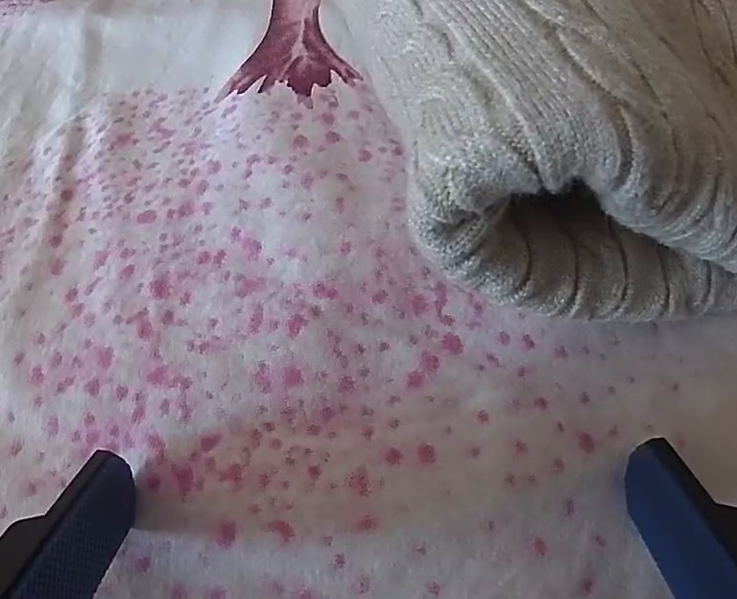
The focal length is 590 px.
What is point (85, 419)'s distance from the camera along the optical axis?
0.122 m

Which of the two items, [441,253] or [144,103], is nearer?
[441,253]

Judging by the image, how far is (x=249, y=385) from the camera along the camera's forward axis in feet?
0.412

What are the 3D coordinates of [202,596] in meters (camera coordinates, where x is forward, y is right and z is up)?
(0.098, -0.031, -0.056)

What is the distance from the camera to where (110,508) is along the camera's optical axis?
0.325ft

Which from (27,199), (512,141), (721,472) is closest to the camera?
(512,141)

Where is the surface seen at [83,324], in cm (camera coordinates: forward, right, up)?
(13.6, -7.1, -0.7)

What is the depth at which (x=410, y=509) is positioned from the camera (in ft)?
0.344

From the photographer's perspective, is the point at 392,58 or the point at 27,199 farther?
the point at 27,199

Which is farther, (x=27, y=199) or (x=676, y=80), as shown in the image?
(x=27, y=199)

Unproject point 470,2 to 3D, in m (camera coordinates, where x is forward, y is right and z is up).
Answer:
(0.097, 0.018, 0.054)

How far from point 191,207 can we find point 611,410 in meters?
0.117

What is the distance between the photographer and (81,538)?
8.7 cm

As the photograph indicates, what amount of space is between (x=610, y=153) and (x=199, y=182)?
0.377 feet

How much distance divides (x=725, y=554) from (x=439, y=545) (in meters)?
0.050

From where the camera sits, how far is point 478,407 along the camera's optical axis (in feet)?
0.386

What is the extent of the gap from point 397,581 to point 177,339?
0.073 meters

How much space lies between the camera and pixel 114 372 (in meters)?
0.128

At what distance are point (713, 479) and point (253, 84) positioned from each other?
0.557 ft

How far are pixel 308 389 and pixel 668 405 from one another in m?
0.078

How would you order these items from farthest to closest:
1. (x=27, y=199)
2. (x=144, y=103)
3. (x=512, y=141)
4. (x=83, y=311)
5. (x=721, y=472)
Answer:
(x=144, y=103) > (x=27, y=199) > (x=83, y=311) > (x=721, y=472) > (x=512, y=141)

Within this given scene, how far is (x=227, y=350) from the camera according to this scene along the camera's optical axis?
13.0 cm

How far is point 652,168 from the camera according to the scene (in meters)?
0.085
